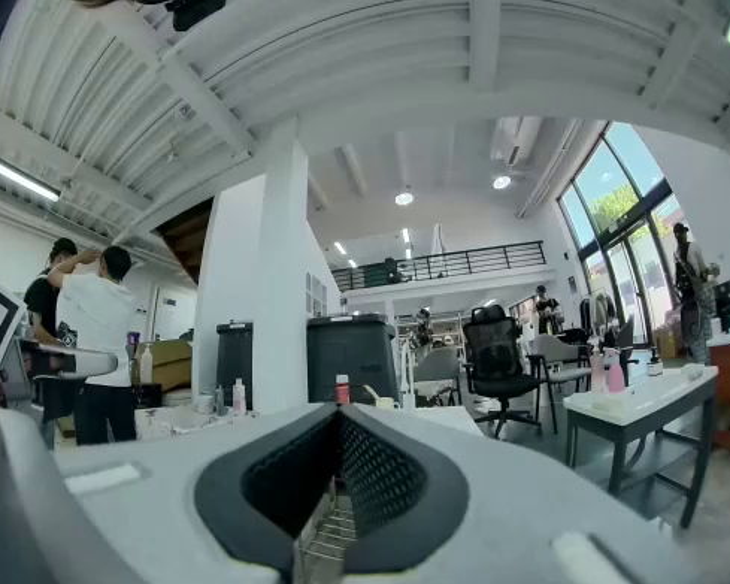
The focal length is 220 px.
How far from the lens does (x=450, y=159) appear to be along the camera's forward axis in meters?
5.647

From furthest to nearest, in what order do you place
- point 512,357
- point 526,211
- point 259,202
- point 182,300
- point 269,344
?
point 526,211
point 182,300
point 259,202
point 512,357
point 269,344

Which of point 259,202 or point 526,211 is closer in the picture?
point 259,202

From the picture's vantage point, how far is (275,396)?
1.012 meters

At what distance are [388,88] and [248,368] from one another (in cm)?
225.0

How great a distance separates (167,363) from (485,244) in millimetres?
7604

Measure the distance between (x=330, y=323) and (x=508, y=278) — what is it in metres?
6.486

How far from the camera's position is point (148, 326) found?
2936mm

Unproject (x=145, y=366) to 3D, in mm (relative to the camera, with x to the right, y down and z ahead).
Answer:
(-1626, 562, 1198)

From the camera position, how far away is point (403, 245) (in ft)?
23.347

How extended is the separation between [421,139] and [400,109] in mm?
4778

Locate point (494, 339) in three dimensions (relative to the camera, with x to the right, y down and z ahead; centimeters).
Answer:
(126.9, 45.8, 204.6)

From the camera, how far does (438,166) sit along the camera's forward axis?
5.928 metres

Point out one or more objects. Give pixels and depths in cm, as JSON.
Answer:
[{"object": "red bottle", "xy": [342, 389], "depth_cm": 103.8}]

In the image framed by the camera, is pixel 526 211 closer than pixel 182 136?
No

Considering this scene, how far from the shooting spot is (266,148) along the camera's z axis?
1550 mm

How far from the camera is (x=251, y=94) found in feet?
4.101

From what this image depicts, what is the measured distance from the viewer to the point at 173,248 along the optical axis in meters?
2.538
